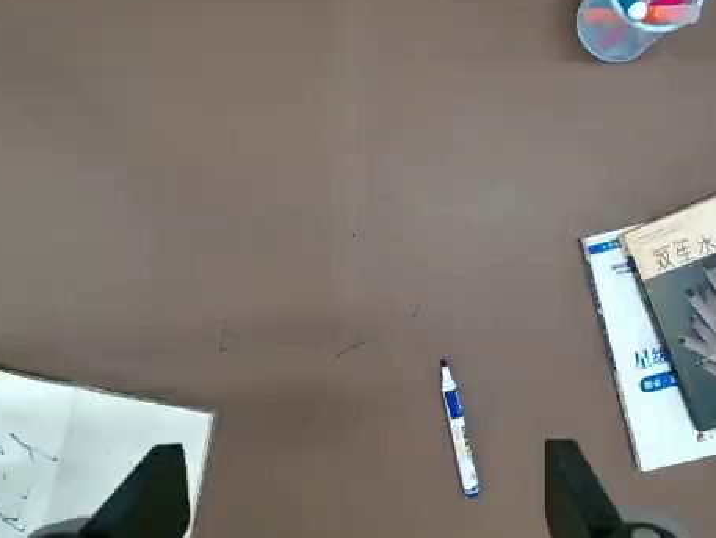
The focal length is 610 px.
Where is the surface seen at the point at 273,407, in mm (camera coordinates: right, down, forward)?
(-84, 138, 626)

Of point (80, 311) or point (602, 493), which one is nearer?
point (602, 493)

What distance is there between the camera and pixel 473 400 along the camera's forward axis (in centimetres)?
61.1

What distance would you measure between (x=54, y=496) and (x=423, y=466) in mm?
364

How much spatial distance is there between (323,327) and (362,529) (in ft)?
0.67

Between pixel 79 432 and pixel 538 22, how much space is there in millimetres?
620

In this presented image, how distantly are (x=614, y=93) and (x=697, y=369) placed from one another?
288 mm

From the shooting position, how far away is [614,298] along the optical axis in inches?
23.11

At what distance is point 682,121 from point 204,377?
553mm

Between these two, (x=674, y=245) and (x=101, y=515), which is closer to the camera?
(x=101, y=515)

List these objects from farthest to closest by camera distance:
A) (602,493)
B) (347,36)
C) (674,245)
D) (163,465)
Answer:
(347,36) → (674,245) → (163,465) → (602,493)

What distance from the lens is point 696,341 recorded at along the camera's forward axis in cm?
56.9

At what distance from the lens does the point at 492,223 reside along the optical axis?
1.992 feet

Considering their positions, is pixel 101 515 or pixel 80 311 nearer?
pixel 101 515

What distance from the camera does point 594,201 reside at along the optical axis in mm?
599

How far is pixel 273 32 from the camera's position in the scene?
62.1cm

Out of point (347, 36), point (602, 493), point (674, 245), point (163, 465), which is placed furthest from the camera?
point (347, 36)

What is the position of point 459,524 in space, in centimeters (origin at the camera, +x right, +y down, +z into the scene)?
(10.3, 25.5, 61.3)

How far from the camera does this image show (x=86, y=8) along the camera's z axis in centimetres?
63.6

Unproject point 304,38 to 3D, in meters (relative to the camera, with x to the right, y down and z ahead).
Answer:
(-0.055, -0.238, 0.619)

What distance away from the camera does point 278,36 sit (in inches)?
24.45

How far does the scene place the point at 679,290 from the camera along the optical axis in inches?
22.37

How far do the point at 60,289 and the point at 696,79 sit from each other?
68.8 centimetres
